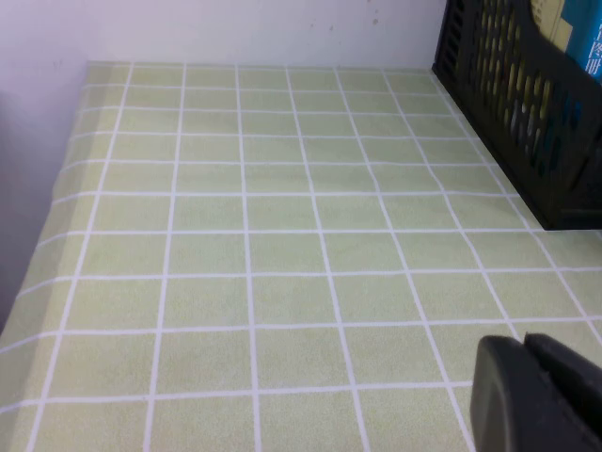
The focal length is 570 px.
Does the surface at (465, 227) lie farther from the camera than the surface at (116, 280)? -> yes
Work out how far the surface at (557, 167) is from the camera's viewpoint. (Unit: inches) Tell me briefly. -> Maybe 15.3 in.
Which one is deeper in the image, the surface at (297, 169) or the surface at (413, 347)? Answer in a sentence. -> That's the surface at (297, 169).
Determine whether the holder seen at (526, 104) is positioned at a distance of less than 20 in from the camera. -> yes
